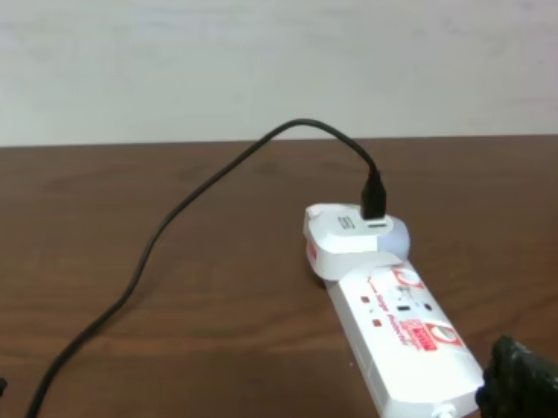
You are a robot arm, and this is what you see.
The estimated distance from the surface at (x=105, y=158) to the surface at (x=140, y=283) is 9.4 inches.
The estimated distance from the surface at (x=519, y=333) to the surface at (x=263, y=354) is 7.1 inches.
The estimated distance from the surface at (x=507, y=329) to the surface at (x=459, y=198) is 7.5 inches.
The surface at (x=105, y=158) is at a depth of 22.1 inches.
